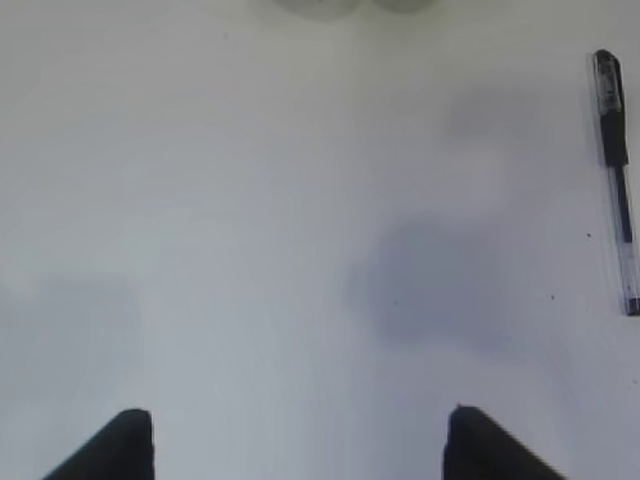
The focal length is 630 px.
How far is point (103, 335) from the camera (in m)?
0.330
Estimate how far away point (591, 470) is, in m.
0.319
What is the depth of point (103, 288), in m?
0.335
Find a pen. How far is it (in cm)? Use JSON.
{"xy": [620, 180], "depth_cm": 34.9}
